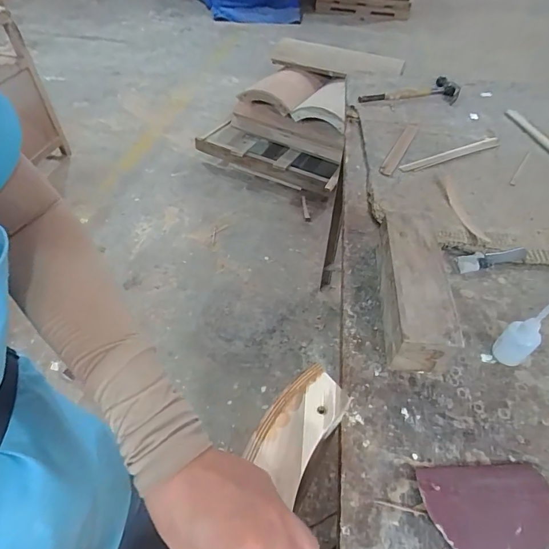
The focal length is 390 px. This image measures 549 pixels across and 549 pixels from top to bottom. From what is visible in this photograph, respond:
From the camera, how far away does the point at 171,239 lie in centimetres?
177.0

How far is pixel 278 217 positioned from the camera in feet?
6.165

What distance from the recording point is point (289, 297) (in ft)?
5.079

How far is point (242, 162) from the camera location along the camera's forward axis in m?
2.064

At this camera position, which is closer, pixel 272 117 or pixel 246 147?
pixel 272 117

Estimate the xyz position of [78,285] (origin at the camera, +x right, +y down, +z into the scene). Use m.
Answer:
(-0.141, 0.008, 0.278)

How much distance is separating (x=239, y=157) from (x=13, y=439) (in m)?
1.966

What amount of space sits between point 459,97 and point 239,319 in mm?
1006

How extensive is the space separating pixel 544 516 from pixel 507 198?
48.8cm

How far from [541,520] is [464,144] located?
2.128ft

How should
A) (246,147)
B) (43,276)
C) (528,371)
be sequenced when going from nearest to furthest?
1. (43,276)
2. (528,371)
3. (246,147)

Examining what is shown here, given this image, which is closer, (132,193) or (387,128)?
(387,128)

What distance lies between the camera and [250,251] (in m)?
1.746

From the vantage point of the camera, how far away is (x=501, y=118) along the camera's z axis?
2.718 feet

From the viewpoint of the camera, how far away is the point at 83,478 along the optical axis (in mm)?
291

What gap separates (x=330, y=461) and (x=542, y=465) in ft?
2.942

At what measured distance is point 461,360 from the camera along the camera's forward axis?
1.501ft

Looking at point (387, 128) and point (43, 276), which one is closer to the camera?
point (43, 276)

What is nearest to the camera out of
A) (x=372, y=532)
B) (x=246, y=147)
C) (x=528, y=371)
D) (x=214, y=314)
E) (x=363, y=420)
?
(x=372, y=532)

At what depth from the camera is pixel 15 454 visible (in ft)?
0.809

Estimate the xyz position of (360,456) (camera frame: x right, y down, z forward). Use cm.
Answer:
(8.5, 18.0, 38.1)

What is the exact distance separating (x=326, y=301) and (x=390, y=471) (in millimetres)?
1208

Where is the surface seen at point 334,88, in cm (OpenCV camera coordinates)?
(31.0, -96.8, 200.5)
